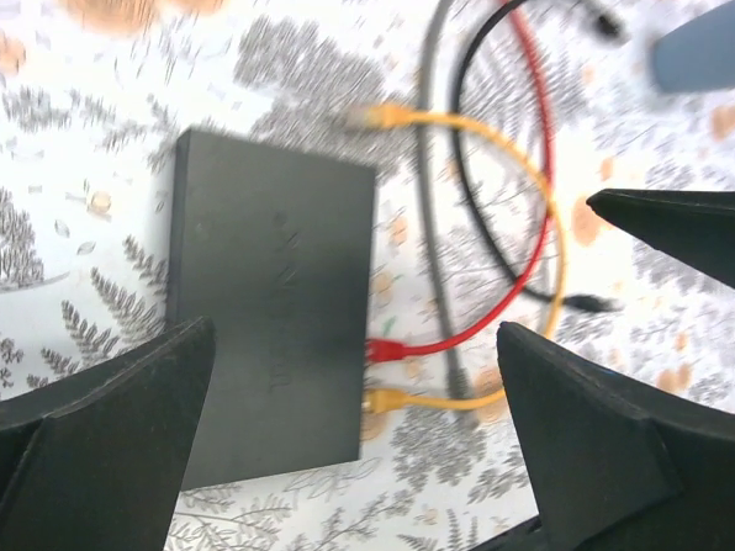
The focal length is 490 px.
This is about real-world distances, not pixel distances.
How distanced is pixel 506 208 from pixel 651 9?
0.935 ft

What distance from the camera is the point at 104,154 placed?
0.688ft

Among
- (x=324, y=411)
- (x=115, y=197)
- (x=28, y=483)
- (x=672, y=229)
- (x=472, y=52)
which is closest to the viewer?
(x=28, y=483)

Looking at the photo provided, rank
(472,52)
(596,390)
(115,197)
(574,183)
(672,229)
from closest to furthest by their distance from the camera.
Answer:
(596,390) < (672,229) < (115,197) < (472,52) < (574,183)

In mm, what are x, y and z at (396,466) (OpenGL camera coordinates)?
(18, -120, -305)

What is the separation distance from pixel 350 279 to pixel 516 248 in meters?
0.162

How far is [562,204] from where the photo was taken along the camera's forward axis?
15.40 inches

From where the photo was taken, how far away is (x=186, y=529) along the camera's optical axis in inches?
9.21

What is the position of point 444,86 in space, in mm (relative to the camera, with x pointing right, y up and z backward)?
(51, 124, -317)

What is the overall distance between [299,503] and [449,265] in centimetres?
17.2

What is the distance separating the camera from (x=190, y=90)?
9.01 inches

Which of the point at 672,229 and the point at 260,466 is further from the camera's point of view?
the point at 260,466

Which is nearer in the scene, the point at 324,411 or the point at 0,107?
the point at 0,107

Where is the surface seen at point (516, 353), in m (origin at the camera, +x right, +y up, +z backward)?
(0.041, -0.021, -0.134)

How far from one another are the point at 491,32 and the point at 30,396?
0.353m

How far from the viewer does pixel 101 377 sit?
9.4cm

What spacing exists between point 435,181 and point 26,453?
28.0cm

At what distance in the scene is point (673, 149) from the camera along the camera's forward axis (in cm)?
48.9

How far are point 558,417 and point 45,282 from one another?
20.2 cm

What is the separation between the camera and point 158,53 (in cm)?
22.0

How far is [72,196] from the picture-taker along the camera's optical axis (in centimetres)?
20.3

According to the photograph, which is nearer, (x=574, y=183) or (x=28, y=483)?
(x=28, y=483)

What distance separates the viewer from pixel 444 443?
1.073ft
